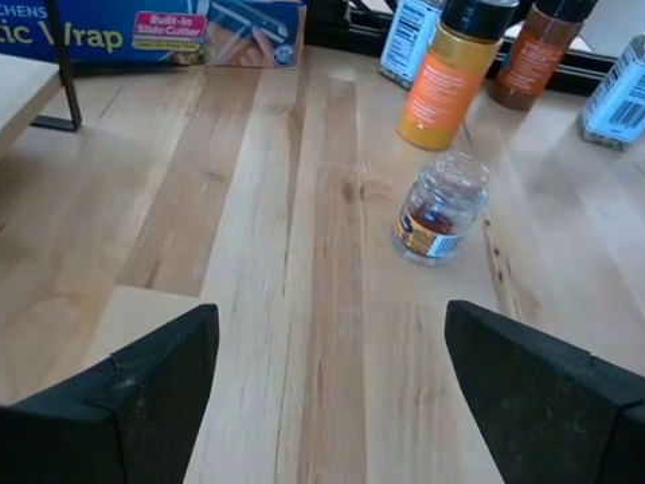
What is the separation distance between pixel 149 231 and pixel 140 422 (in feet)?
0.657

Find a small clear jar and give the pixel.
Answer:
[438,209]

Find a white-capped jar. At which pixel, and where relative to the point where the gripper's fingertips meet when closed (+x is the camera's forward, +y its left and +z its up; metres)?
(642, 81), offset (0.261, -0.256, 0.149)

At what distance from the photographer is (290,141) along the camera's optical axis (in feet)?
1.086

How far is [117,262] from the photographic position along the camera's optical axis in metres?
0.227

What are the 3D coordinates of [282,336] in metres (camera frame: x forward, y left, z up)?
(0.219, 0.020, -0.048)

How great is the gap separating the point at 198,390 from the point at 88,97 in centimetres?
31.4

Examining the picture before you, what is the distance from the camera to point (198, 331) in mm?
86

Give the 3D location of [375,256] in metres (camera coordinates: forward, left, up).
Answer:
(0.269, -0.032, -0.009)

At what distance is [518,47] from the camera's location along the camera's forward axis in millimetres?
409

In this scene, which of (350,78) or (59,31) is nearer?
(59,31)

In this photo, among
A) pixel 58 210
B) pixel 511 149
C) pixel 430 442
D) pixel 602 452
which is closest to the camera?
pixel 602 452

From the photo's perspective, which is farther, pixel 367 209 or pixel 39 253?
pixel 367 209

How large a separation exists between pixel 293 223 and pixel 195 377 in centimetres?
19.2

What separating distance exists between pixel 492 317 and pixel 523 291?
7.87 inches

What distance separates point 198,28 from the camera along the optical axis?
1.182 ft

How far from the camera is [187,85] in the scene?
35.8 cm

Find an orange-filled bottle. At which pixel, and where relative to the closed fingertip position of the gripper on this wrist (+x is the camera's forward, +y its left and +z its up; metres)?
(454, 81), offset (0.209, -0.092, 0.135)

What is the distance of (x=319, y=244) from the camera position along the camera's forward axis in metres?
0.267

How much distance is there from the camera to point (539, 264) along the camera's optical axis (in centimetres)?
29.4
